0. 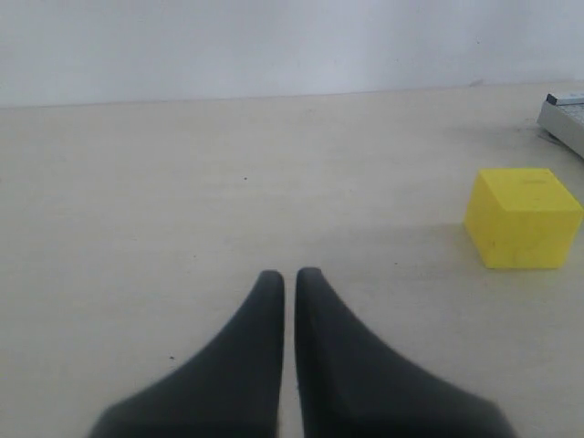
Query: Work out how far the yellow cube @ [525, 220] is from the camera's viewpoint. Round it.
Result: 0.34 m.
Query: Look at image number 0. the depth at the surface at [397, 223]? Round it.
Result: 0.42 m.
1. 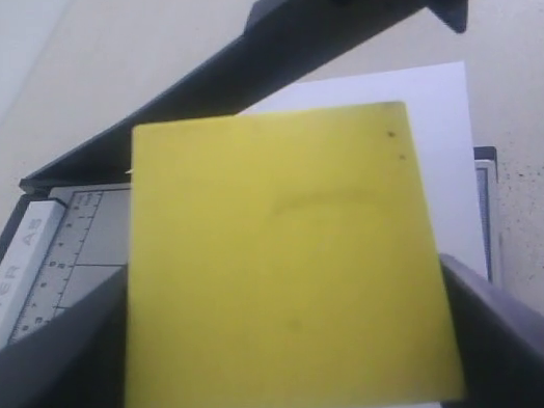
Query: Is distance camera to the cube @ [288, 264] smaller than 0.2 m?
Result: Yes.
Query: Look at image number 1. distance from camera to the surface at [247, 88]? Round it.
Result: 0.19 m.
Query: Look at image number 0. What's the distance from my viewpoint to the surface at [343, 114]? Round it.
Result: 0.63 m.
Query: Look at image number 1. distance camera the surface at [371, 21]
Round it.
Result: 0.15 m.
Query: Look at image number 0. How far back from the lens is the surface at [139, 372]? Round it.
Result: 0.29 m.
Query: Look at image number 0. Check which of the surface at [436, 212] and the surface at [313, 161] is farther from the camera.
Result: The surface at [313, 161].
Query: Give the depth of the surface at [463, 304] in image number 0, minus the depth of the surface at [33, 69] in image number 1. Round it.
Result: -0.11 m.
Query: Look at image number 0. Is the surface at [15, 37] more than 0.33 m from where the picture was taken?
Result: Yes.
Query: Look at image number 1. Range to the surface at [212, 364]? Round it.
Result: 0.10 m.
